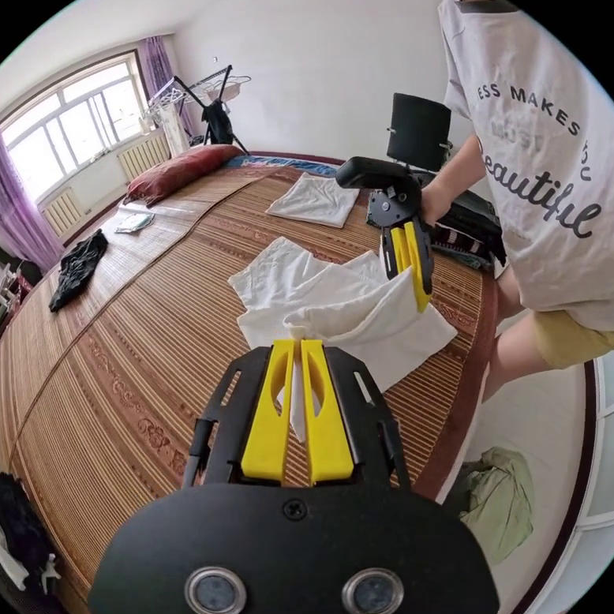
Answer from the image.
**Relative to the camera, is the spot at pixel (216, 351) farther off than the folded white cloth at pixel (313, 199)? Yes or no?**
No.

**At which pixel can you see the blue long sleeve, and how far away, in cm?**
Not visible.

